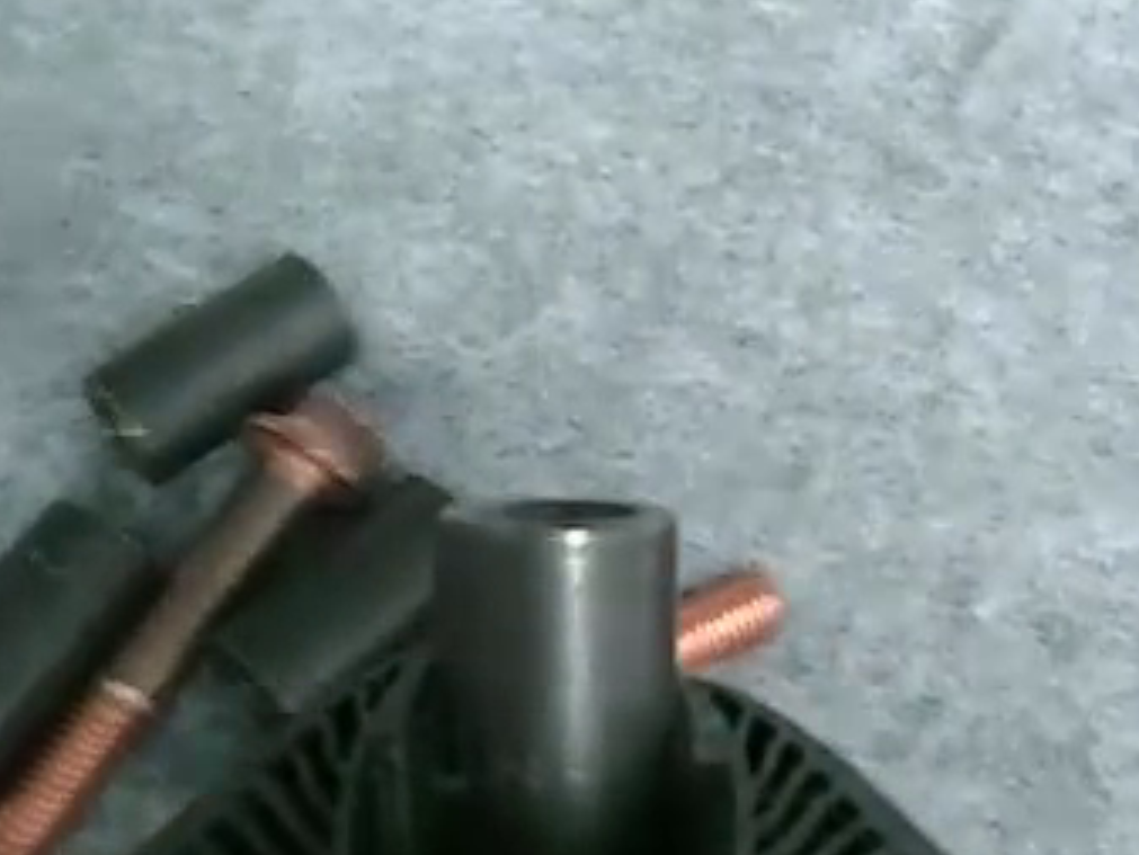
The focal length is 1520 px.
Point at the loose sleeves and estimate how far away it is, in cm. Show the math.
Position in the image: (221, 359)
Edges: (110, 434), (336, 290)
Span in the image = sqrt((336 - 110)**2 + (434 - 290)**2) = 268 px
Real span ~ 3.4 cm
Distance = focal length * real span / span in the image = 1520 * 3.4 / 268 = 19.3 cm
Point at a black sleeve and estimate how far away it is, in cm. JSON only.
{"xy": [552, 620], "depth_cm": 11.2}
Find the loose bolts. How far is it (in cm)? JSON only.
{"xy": [180, 620], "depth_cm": 18.5}
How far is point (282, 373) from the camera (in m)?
0.20
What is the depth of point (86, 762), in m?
0.18
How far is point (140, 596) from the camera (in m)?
0.18
